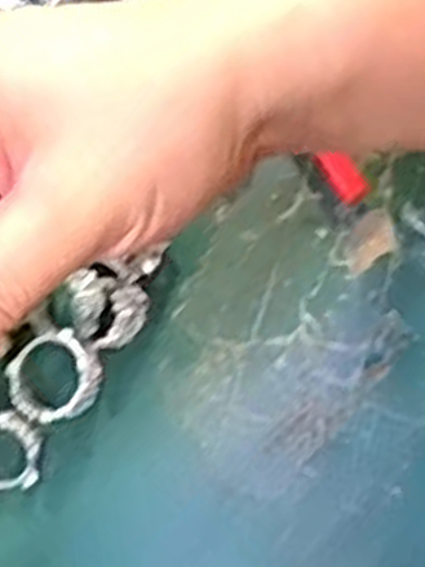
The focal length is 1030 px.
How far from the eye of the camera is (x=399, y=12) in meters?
0.240

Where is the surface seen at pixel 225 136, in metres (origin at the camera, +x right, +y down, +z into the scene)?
(0.003, -0.033, 0.231)

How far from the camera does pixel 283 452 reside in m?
0.316

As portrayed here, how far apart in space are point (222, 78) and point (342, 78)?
0.033m

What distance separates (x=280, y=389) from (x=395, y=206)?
69 mm

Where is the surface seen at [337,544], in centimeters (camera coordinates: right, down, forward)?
(3.6, 7.4, 30.8)

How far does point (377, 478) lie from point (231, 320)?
0.065 m

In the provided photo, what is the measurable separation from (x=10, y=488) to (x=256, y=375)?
3.13 inches

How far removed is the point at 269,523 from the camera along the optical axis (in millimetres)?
311

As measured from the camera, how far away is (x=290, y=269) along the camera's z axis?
331 millimetres

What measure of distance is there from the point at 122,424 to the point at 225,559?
0.164ft

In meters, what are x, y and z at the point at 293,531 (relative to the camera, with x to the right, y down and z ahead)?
(0.024, 0.071, 0.310)

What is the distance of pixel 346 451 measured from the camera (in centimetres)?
31.4

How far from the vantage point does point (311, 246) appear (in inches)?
13.07

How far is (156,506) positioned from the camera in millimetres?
316

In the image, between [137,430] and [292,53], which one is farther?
[137,430]

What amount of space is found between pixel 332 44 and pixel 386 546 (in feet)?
0.493

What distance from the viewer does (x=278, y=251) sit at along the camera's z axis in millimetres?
333

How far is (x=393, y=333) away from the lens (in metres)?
0.320

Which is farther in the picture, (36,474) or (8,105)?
(36,474)

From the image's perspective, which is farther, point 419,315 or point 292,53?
point 419,315
